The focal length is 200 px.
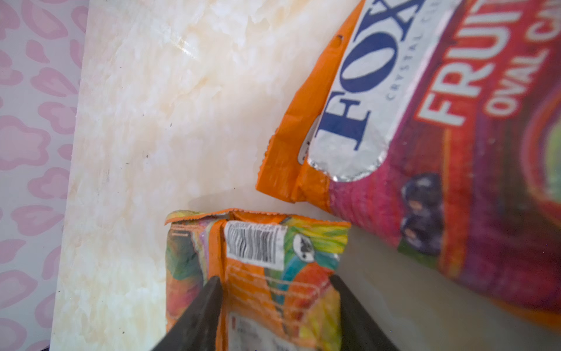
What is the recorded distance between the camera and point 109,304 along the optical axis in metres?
0.220

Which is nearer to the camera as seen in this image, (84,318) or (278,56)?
(278,56)

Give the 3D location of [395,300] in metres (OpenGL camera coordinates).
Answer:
(0.049, -0.047, -0.079)

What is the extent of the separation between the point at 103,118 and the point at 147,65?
0.410ft

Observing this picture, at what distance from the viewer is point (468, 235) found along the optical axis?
0.049 m

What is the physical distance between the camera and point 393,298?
79 mm

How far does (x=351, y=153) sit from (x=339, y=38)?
0.163 ft

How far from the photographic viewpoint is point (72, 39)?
425 mm

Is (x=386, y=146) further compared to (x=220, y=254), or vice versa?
(x=220, y=254)

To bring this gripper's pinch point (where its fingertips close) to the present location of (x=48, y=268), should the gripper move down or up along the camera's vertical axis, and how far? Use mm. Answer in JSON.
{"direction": "down", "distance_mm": 116}

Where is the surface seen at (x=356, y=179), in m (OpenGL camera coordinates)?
(0.029, -0.001, -0.067)

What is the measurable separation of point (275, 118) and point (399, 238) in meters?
0.086

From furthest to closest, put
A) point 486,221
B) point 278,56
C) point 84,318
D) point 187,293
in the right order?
point 84,318
point 278,56
point 187,293
point 486,221

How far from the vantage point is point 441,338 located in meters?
0.070

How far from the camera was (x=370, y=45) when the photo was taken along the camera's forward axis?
2.74 inches

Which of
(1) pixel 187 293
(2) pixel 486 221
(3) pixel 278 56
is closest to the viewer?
(2) pixel 486 221

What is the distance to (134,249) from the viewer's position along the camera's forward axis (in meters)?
0.200

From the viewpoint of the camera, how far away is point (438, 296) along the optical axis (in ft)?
0.236

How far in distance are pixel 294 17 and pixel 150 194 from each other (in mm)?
186

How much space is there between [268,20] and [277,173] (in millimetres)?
103

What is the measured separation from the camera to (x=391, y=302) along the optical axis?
79 millimetres

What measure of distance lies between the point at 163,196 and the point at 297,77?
149mm

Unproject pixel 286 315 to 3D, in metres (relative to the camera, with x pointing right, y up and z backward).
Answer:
(0.005, -0.047, -0.070)

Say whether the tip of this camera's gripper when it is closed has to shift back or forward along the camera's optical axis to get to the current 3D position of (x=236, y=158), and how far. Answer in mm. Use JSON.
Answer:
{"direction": "forward", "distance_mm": 39}

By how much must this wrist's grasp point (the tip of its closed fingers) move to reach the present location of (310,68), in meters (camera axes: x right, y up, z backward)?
(0.022, 0.106, -0.015)

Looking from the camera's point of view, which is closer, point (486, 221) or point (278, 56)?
point (486, 221)

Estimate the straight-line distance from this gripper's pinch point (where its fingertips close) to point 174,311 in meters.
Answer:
0.053
